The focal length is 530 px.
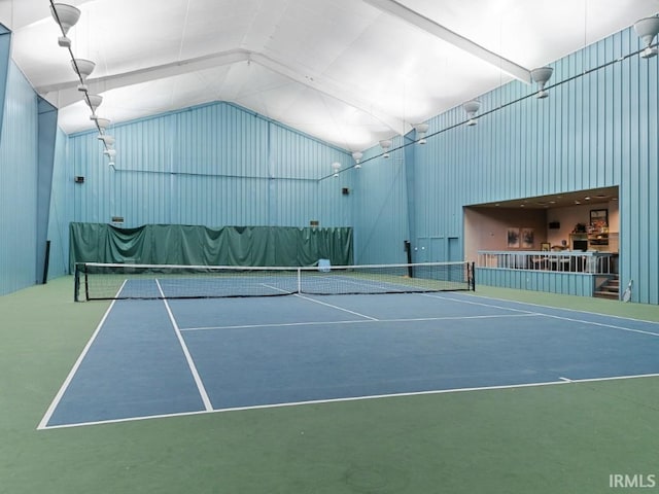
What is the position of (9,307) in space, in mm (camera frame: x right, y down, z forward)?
(-7228, 1362, 11875)

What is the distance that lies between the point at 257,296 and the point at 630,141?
1095 centimetres

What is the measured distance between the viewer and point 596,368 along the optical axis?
19.4ft

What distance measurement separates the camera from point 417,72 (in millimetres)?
19188

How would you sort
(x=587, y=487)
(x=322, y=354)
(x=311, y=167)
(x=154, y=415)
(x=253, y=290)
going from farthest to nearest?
1. (x=311, y=167)
2. (x=253, y=290)
3. (x=322, y=354)
4. (x=154, y=415)
5. (x=587, y=487)

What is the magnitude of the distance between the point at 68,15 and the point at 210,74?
1516 centimetres

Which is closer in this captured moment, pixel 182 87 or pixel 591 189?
pixel 591 189

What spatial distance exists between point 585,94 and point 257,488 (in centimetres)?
1603

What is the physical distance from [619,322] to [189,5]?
44.8 ft

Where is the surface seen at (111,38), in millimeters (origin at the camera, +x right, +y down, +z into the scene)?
(-6449, -6175, 15555)

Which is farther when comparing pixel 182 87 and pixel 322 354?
pixel 182 87

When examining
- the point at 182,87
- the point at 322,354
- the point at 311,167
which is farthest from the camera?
the point at 311,167

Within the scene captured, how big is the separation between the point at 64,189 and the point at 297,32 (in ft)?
45.8

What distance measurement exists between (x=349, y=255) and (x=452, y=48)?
53.2 feet

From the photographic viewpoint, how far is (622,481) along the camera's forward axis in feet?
10.0

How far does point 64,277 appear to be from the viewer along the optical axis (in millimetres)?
23734

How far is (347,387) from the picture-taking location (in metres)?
5.10

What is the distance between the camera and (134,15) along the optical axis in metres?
14.4

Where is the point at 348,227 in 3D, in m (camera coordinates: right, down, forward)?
(1.14, -1.14, 31.52)

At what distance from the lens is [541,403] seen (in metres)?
4.56

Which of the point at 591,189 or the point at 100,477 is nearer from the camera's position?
the point at 100,477

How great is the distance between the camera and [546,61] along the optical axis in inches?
659

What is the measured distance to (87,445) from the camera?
11.8ft
